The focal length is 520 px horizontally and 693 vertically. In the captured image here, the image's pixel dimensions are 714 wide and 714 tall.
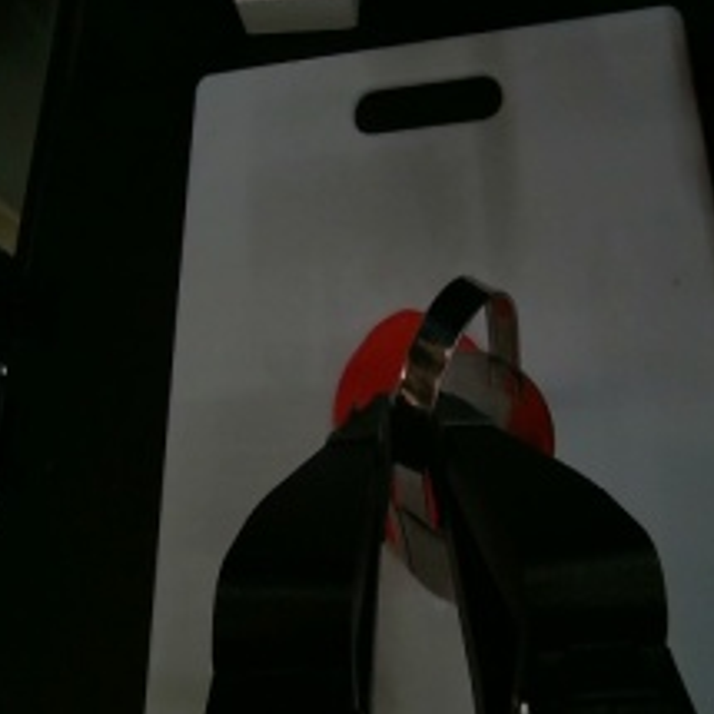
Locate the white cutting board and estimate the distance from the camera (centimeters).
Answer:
(290, 264), 28.8 centimeters

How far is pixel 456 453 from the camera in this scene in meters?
0.104

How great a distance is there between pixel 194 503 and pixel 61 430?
8.9 cm

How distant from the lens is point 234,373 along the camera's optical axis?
0.278m

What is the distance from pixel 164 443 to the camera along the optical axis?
276 millimetres

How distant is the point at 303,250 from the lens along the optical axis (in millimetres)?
289

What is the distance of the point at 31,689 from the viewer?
0.838ft

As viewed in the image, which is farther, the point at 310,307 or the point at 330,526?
the point at 310,307

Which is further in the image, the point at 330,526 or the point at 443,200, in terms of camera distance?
the point at 443,200

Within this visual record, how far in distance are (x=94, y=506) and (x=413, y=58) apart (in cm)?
25.9

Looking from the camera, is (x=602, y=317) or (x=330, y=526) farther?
(x=602, y=317)

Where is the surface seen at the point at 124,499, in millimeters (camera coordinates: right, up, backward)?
(-120, -55, -272)

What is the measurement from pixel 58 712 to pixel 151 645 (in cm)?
5.0

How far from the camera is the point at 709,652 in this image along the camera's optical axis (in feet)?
0.670

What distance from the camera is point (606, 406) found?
0.775ft

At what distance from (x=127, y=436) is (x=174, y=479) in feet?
0.114

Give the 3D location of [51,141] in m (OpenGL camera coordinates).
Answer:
(-0.200, 0.106, -0.345)

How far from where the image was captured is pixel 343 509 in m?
0.086
